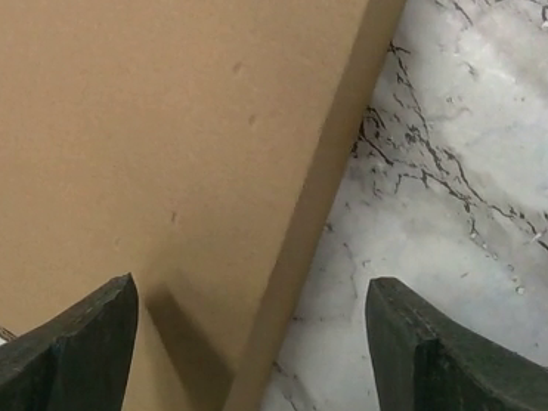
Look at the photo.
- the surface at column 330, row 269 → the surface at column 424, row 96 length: 55 mm
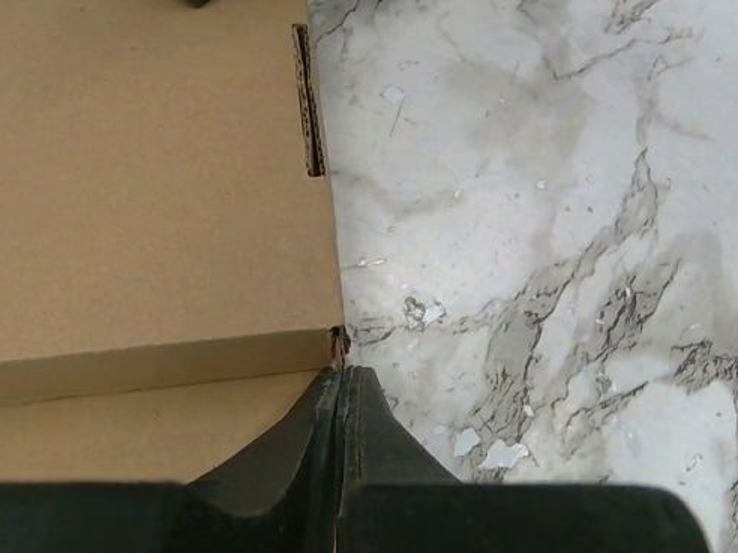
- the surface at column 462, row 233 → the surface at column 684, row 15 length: 132 mm
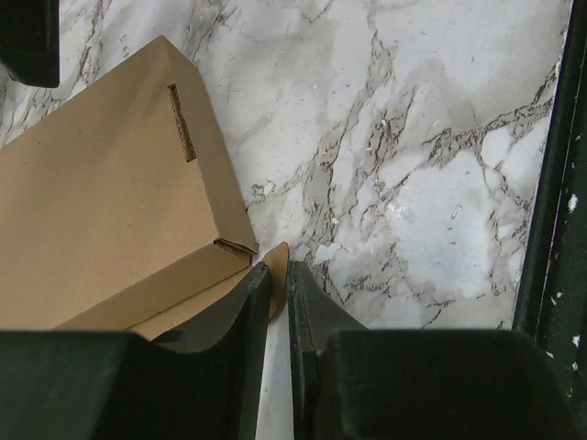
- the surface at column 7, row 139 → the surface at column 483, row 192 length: 333 mm
